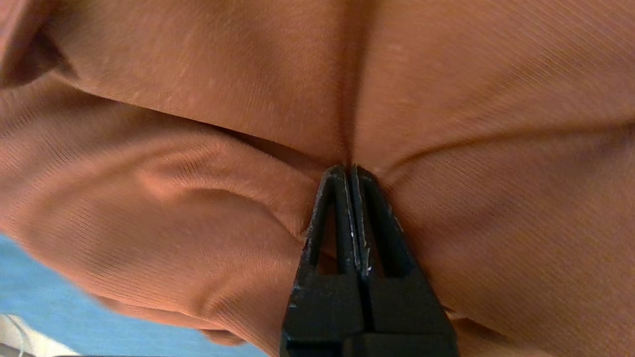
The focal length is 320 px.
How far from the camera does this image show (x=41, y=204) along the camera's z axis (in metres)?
0.126

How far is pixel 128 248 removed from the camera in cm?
12.5

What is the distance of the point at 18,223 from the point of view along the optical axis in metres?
0.127

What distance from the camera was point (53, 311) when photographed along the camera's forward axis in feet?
0.604

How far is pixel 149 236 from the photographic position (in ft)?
0.403

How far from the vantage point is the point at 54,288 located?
178mm

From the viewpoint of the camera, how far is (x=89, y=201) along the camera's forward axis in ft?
0.413

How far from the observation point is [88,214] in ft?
0.415

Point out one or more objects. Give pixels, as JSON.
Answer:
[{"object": "garment", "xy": [198, 198]}]
